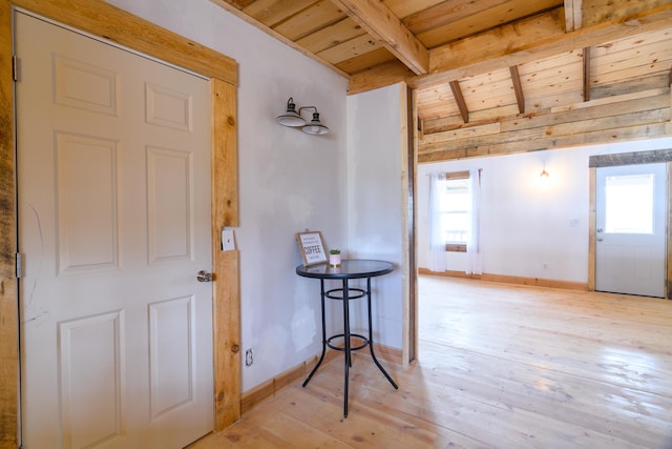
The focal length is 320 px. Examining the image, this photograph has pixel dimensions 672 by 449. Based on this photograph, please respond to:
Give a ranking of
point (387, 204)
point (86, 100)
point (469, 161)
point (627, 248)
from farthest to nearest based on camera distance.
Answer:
point (469, 161), point (627, 248), point (387, 204), point (86, 100)

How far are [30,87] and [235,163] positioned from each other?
0.91 metres

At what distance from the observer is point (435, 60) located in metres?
2.50

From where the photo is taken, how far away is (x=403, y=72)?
258 cm

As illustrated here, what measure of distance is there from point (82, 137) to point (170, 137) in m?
0.37

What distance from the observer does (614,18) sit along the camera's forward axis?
1.86 metres

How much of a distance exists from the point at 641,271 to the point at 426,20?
5120 millimetres

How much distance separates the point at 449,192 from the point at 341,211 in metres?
4.24

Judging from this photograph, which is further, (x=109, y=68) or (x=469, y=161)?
(x=469, y=161)

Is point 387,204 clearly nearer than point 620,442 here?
No

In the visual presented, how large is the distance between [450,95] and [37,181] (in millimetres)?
5651

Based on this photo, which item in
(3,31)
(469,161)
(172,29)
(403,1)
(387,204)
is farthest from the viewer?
(469,161)

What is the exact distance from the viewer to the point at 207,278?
5.85 ft

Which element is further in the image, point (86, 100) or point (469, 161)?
point (469, 161)

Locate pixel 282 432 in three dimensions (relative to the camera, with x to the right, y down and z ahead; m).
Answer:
(-0.30, 1.19, 1.82)

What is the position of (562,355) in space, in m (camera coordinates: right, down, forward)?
(1.97, 1.14, 2.78)

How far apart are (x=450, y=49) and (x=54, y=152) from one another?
2526 mm

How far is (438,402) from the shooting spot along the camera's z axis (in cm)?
210

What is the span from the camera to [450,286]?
5.54 metres

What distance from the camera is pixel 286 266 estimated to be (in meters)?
2.32

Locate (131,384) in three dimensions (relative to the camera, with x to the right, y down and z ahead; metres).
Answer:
(-0.96, 0.75, 1.51)

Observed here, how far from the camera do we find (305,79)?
2.46 meters

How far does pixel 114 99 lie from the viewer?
4.72 ft
